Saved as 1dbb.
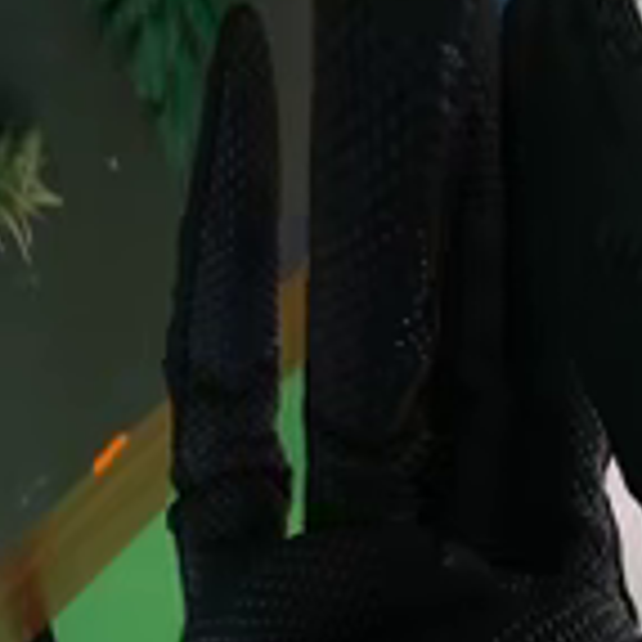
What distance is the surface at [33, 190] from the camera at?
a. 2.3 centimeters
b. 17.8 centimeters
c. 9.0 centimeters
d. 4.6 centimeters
b. 17.8 centimeters
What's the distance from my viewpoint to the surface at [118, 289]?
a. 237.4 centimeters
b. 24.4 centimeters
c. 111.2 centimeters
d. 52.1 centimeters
b. 24.4 centimeters
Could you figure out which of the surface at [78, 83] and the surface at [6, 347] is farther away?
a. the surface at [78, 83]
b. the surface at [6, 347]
b. the surface at [6, 347]
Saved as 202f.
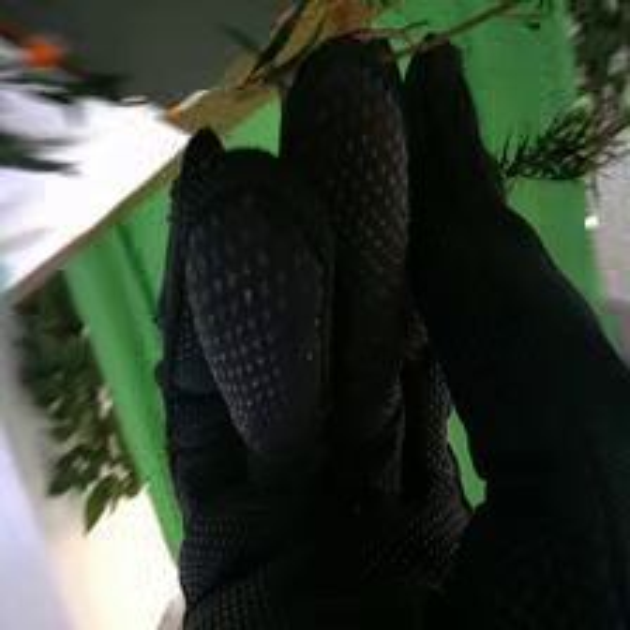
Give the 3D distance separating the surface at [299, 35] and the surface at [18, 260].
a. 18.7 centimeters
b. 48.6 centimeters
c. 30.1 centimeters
c. 30.1 centimeters
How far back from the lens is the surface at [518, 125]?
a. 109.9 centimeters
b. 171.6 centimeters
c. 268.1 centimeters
a. 109.9 centimeters
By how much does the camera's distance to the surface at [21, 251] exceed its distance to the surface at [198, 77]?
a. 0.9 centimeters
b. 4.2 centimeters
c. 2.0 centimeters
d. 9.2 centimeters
b. 4.2 centimeters
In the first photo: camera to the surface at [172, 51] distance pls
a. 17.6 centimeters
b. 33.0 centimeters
a. 17.6 centimeters
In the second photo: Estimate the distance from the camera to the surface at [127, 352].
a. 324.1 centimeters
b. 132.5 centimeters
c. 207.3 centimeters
b. 132.5 centimeters
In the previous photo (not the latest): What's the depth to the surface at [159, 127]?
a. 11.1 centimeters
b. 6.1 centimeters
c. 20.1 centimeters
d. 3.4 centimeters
c. 20.1 centimeters
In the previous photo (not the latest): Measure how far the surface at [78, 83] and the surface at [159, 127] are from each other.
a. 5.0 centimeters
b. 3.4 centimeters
b. 3.4 centimeters
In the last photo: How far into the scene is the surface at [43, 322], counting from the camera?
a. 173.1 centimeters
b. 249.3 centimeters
b. 249.3 centimeters
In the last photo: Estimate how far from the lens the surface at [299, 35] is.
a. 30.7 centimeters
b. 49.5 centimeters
a. 30.7 centimeters
